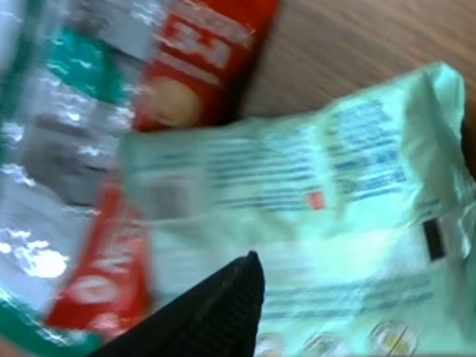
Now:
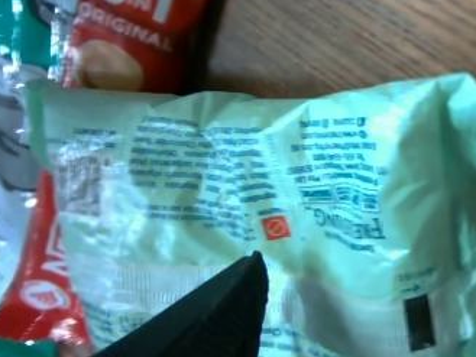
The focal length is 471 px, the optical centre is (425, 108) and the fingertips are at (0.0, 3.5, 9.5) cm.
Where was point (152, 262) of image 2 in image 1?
[230, 244]
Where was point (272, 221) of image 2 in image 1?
[313, 196]
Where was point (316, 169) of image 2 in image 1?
[345, 146]
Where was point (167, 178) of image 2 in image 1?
[235, 179]
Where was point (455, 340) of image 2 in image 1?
[459, 254]
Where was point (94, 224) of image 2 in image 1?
[179, 224]
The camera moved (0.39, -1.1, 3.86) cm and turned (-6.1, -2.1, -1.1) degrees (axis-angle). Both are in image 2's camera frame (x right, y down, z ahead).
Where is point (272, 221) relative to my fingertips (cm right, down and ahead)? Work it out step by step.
In image 1: (313, 196)
Lens distortion: small
With the camera's turn undone = (313, 196) rotated by (6.1, 2.1, 1.1) degrees = (331, 142)
Parallax in y = 142 - 221 = -79 px
Pixels from centre = 142 - 108 = 34 px
Depth = (focal length * move down - pixels from centre * move ahead) / parallax = (471 * (-1.1) - 34 * 3.86) / (-79) = (-518.1 - 131.24) / (-79) = -649.34 / (-79) = 8.2 cm
Right of the camera = (x - centre x) * depth / focal length = (272 - 425) * 8.2 / 471 = -2.7 cm
Down from the camera = (y - centre y) * depth / focal length = (221 - 108) * 8.2 / 471 = 2.0 cm
From the fingertips = (right, down, depth) - fingertips = (-2.7, 2.0, 8.2) - (0.0, 3.5, 9.5) = (-2.7, -1.5, -1.3) cm
Between the fingers? no
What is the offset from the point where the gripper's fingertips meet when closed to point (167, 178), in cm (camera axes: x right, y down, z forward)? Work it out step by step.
In image 1: (235, 179)
Lens distortion: small
With the camera's turn undone = (235, 179) rotated by (6.1, 2.1, 1.1) degrees = (256, 124)
Parallax in x = 256 - 167 = 89 px
Pixels from centre = 256 - 425 = -169 px
Depth = (focal length * move right - pixels from centre * move ahead) / parallax = (471 * 0.39 - (-169) * 3.86) / 89 = (183.69 - (-652.34)) / 89 = 836.03 / 89 = 9.4 cm
Right of the camera = (x - centre x) * depth / focal length = (167 - 425) * 9.4 / 471 = -5.1 cm
Down from the camera = (y - centre y) * depth / focal length = (178 - 108) * 9.4 / 471 = 1.4 cm
From the fingertips = (right, down, depth) - fingertips = (-5.1, 1.4, 9.4) - (0.0, 3.5, 9.5) = (-5.1, -2.1, -0.1) cm
Between the fingers? no
